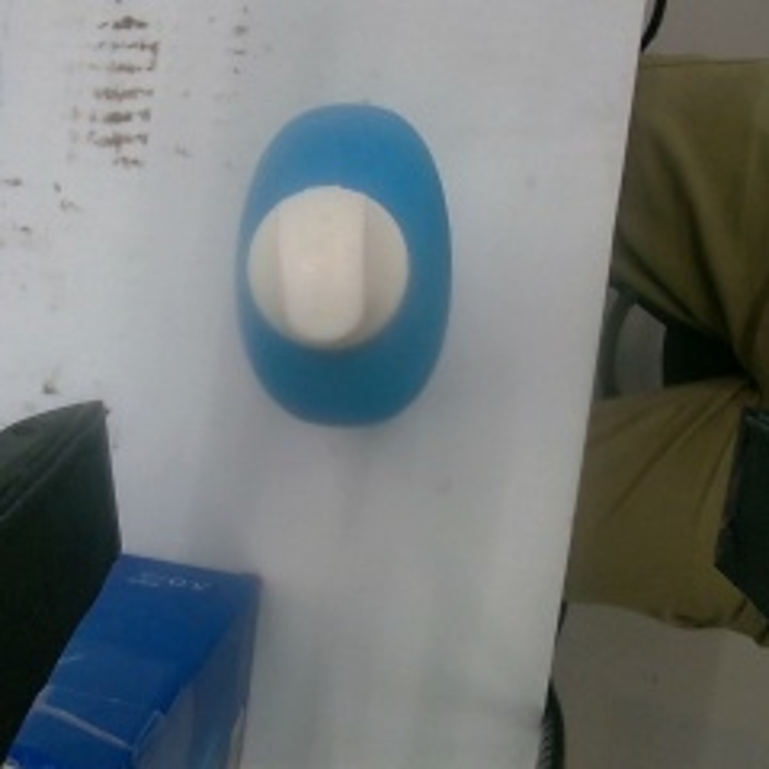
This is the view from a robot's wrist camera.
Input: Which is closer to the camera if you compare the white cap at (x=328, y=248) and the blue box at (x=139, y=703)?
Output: The white cap is closer to the camera.
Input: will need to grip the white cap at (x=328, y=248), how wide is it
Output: I'd say 3 centimeters.
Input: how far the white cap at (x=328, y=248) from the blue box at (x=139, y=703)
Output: It comes to 16 centimeters.
